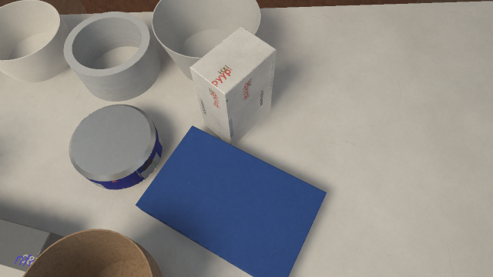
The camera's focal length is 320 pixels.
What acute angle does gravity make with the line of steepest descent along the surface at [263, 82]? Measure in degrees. Approximately 0°.
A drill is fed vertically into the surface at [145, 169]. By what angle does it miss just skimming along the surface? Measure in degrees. Approximately 0°.
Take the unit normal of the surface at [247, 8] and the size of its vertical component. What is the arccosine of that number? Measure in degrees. Approximately 76°.
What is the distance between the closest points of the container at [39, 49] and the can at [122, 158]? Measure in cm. Approximately 9.6 cm.
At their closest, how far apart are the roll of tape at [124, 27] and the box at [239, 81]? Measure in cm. Approximately 8.6 cm.
